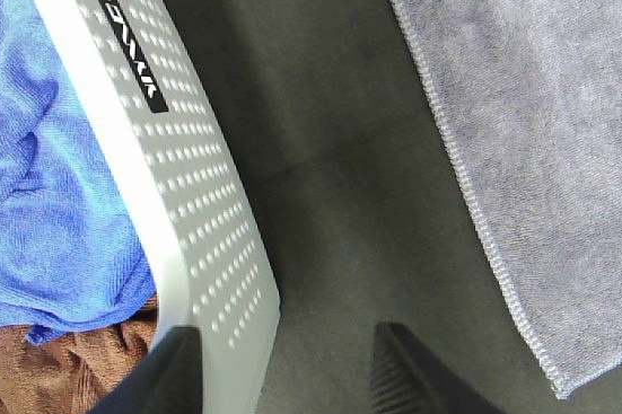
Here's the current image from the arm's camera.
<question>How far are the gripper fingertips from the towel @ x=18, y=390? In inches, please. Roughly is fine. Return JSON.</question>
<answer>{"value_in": 8}</answer>
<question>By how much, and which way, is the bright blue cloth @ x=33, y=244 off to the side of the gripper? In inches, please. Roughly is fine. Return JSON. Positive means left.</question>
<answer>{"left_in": 5}</answer>
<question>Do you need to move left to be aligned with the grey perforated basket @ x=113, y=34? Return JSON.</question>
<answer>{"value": true}</answer>
